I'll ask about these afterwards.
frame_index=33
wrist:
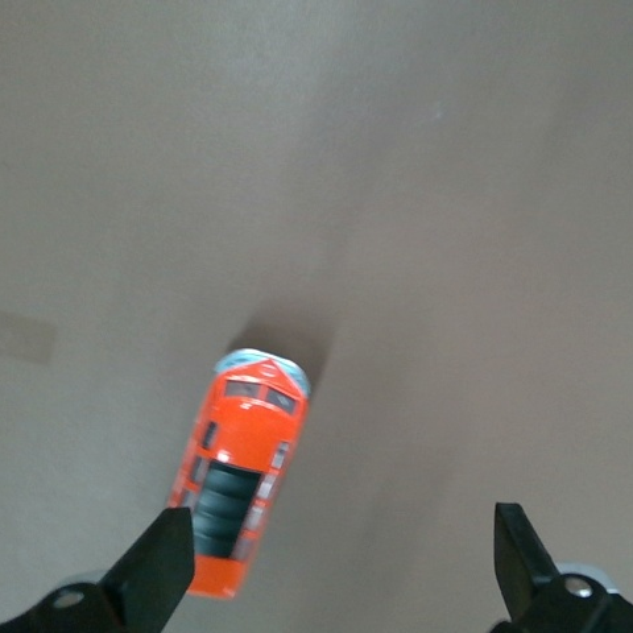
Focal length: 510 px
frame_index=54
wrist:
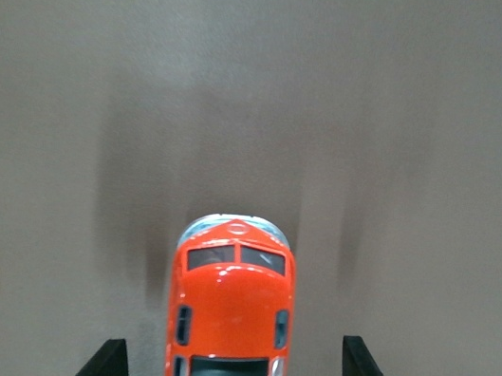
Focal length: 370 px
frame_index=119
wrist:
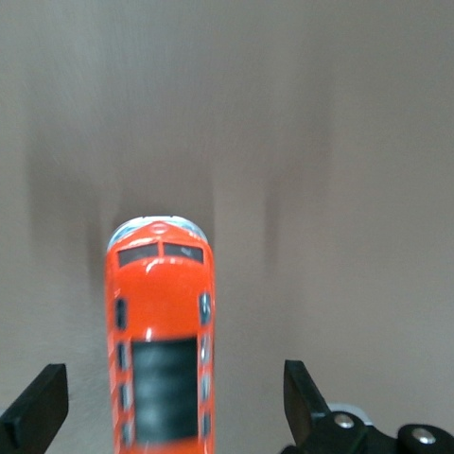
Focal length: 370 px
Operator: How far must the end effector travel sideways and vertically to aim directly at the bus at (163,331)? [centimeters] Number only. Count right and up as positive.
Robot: -0.5, 2.4
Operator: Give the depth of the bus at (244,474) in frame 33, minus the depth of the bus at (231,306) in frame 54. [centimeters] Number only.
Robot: 11.6
